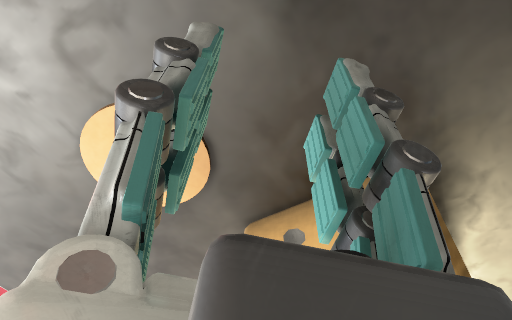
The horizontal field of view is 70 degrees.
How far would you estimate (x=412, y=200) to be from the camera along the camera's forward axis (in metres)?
0.09

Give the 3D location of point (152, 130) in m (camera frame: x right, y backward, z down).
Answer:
(-0.023, -0.083, -0.007)

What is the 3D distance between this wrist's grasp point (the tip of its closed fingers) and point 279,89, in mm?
78

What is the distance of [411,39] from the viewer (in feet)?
0.66

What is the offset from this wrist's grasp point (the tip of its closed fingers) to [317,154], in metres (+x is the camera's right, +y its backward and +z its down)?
(0.022, -0.007, 0.016)

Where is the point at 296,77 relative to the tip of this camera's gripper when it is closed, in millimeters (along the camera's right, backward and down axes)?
(20, -69, -31)

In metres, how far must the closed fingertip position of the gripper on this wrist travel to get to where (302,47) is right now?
0.08

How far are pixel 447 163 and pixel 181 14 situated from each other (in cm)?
19.7

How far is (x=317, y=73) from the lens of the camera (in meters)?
0.21

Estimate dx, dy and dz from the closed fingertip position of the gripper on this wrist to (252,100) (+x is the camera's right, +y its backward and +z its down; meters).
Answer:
(-0.007, -0.079, -0.019)

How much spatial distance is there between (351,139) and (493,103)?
0.15m

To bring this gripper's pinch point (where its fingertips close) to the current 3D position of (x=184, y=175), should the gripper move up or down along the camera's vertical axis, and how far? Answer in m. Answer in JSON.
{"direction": "down", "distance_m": 0.023}

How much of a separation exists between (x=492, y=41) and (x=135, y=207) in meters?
0.21

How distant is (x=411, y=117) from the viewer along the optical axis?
230 mm

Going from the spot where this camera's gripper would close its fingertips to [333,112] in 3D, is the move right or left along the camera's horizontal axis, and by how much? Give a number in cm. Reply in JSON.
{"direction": "right", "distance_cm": 2.6}

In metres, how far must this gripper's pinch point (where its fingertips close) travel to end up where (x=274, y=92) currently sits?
0.08

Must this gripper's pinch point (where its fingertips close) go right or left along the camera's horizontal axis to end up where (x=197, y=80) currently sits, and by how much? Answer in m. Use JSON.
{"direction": "left", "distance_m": 0.022}

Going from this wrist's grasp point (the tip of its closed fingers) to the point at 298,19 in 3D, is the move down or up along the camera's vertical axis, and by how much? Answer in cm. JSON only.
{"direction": "up", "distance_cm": 5.7}

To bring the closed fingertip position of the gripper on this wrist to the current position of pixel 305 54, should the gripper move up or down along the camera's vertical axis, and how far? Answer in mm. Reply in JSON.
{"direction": "up", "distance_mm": 42}

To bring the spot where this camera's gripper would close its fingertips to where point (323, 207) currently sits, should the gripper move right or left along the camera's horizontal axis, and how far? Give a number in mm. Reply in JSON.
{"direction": "right", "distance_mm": 20}
